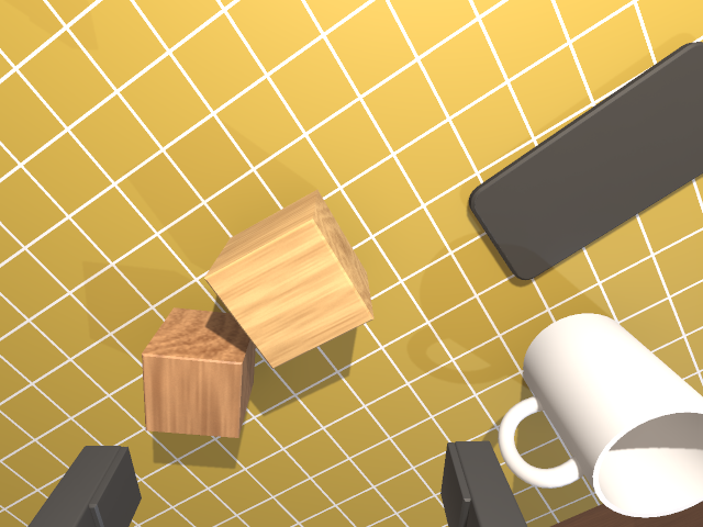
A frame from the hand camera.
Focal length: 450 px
Order the surface at (610, 238) and the surface at (621, 73) by distance to the camera: which is closest?
Options: the surface at (610, 238) | the surface at (621, 73)

the surface at (621, 73)

Order the surface at (655, 176) and the block at (292, 281) by distance to the camera: which is closest?
Options: the block at (292, 281) | the surface at (655, 176)

the block at (292, 281)

Order the mug at (603, 405) and the surface at (368, 392) by distance to the camera: which is closest?
Options: the mug at (603, 405) | the surface at (368, 392)

the mug at (603, 405)

What's the depth to the phone at (598, 168)?
Options: 0.253m | 0.478m | 0.904m | 1.709m

0.253m

Tell me if the cube at (198, 374) is nearer to the camera than 0.6m.
Options: Yes | No

Yes

What is the true 3D distance from the surface at (368, 392) to the block at (292, 281)?
Options: 0.026m | 0.079m | 0.137m | 0.045m

0.137m

Taking 0.5m as the threshold, is the surface at (93, 216) beyond it from the camera?
Options: Yes | No

No

